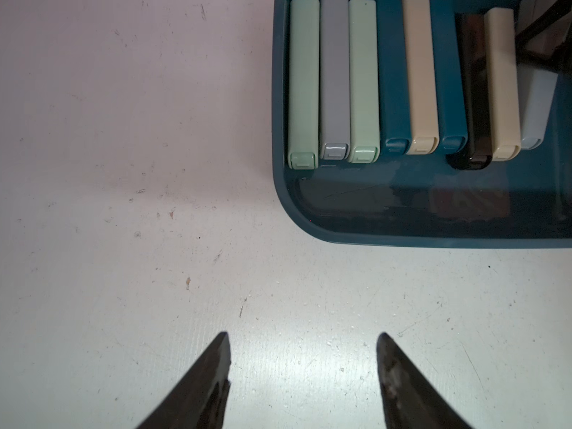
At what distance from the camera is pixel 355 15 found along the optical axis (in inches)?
8.79

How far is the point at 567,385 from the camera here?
245 millimetres

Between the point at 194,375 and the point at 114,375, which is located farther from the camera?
the point at 114,375

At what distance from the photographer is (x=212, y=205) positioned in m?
0.236

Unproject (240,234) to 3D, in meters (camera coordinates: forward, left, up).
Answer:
(0.236, 0.044, -0.018)

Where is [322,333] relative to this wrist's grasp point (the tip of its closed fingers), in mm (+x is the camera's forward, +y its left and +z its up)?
(141, -31, -61)

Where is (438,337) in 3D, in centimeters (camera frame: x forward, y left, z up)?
(24.1, -15.8, -11.9)

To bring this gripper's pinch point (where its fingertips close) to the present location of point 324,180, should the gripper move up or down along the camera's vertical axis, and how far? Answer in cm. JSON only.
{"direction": "up", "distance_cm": 8.2}

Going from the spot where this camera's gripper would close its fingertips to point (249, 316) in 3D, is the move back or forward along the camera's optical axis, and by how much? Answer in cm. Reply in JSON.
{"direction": "forward", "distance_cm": 13.8}

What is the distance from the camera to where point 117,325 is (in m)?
0.226

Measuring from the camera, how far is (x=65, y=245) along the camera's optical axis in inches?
8.98

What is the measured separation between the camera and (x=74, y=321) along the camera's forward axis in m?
0.225

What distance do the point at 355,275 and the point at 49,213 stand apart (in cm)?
29.0

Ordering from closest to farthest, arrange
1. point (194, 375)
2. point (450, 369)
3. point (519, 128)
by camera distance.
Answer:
point (194, 375)
point (519, 128)
point (450, 369)

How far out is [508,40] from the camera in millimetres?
220

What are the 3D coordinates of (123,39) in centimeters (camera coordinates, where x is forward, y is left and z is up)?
(24.2, 15.8, 16.1)

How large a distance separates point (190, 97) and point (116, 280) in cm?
17.6

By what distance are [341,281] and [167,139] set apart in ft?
0.707

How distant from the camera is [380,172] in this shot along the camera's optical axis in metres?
0.247

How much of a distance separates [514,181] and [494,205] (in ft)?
0.121

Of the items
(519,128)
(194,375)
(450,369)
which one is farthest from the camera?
(450,369)

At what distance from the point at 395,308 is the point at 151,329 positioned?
0.236 m

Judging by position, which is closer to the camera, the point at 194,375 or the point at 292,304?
the point at 194,375

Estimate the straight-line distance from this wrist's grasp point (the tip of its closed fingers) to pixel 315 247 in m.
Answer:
0.147

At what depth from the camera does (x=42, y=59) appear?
23.7 cm

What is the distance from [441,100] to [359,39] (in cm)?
9.7
